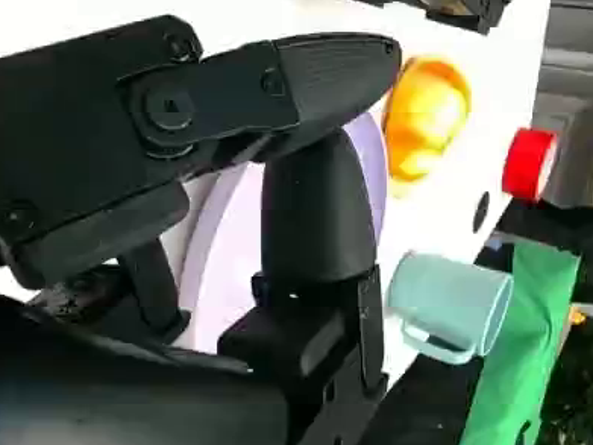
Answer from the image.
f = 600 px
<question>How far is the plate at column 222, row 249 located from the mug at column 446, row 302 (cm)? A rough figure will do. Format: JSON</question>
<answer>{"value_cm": 30}</answer>
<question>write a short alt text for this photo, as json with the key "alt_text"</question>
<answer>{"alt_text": "a black robot gripper over a pale purple plate on a white table, with a mug and a shiny orange object nearby"}</answer>
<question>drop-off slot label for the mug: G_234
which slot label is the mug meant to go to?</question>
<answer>G_234</answer>
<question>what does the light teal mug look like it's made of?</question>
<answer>probably plastic</answer>
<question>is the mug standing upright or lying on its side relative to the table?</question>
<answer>looks upright</answer>
